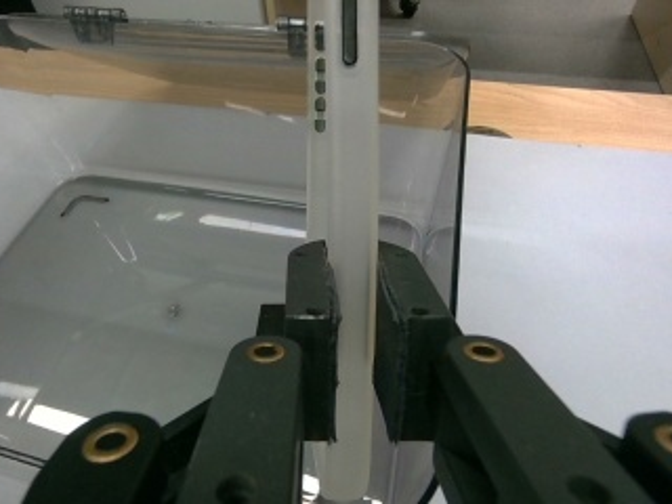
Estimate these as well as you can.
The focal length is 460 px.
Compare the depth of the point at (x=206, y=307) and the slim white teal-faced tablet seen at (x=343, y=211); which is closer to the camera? Between the point at (x=206, y=307) and the slim white teal-faced tablet seen at (x=343, y=211), the one more in the foreground is the slim white teal-faced tablet seen at (x=343, y=211).
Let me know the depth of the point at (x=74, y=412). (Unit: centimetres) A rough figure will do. Seen from the camera, the point at (x=74, y=412) lies at a depth of 19 centimetres.
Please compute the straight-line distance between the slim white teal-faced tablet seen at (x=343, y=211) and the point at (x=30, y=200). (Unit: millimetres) The actual distance between the slim white teal-faced tablet seen at (x=343, y=211) and the point at (x=30, y=200) is close to 268 millimetres.
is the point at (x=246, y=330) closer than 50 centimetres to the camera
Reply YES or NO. YES
